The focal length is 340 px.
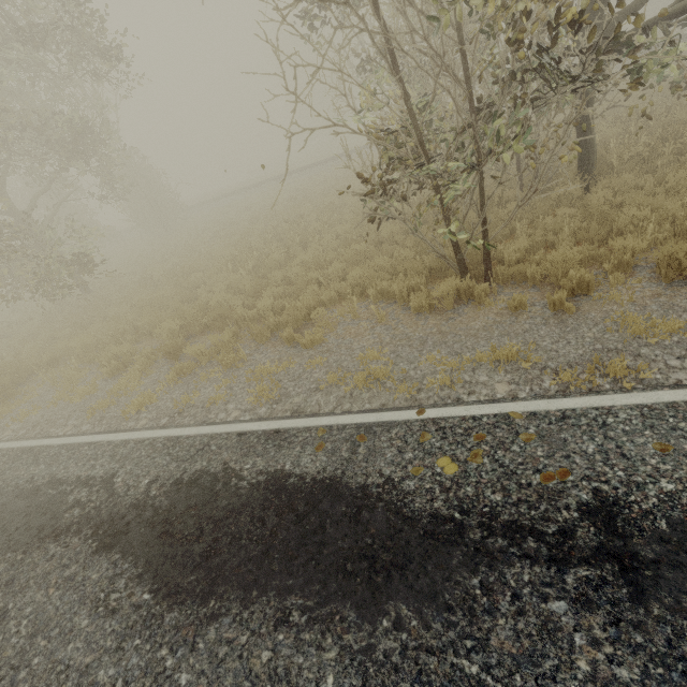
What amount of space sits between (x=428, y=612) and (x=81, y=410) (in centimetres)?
795

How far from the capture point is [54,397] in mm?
7941

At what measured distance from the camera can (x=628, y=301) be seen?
4918 mm

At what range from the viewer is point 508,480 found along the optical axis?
3.18 m

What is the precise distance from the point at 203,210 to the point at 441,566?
32.4m

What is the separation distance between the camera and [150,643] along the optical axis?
294cm

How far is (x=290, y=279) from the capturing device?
394 inches

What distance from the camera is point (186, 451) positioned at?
4.96 meters

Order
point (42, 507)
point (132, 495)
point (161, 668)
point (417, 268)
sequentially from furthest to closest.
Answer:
point (417, 268) > point (42, 507) > point (132, 495) > point (161, 668)

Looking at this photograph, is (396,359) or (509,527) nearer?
(509,527)

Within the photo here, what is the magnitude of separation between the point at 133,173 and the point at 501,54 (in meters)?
21.9

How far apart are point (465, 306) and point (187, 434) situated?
16.7 feet

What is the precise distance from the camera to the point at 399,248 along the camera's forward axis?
8.57 m

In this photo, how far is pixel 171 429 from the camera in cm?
555

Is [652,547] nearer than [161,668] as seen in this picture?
Yes

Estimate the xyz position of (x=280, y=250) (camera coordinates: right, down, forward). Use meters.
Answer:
(-2.06, -3.04, 11.26)

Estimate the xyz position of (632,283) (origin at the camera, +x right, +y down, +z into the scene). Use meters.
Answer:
(4.38, -0.90, 5.20)

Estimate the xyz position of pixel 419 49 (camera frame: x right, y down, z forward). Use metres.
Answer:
(1.19, -4.63, 5.42)

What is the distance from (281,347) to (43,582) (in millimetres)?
4547

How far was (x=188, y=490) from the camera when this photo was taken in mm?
4293

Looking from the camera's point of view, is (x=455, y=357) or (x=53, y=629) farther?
(x=455, y=357)

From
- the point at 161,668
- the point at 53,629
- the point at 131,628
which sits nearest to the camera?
the point at 161,668

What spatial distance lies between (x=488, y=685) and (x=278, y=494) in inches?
94.0
